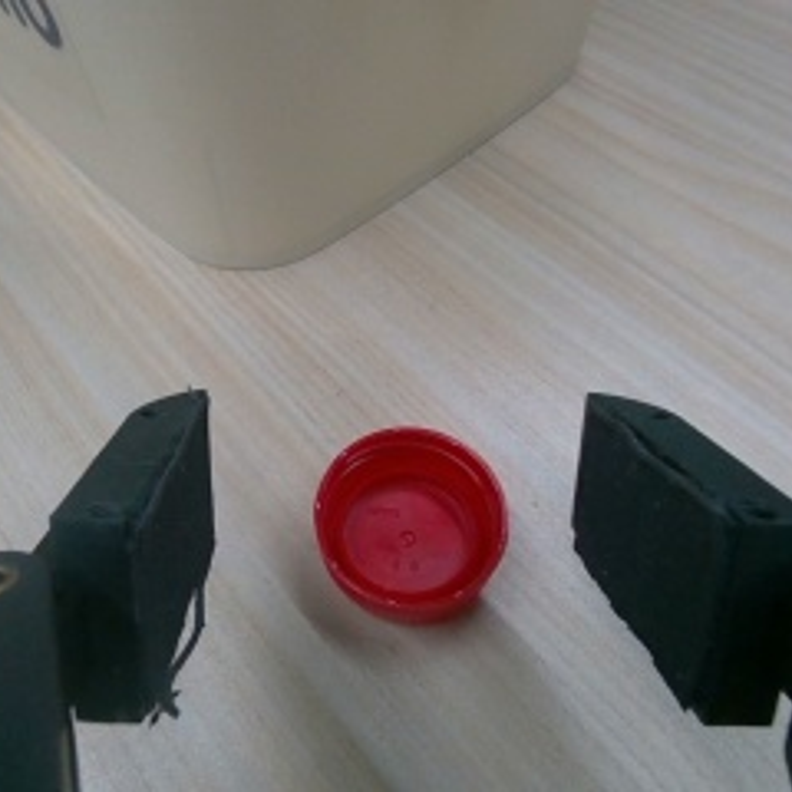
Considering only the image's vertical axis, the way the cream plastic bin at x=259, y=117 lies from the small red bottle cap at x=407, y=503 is up.
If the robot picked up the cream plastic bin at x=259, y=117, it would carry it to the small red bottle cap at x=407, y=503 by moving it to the right in the frame.
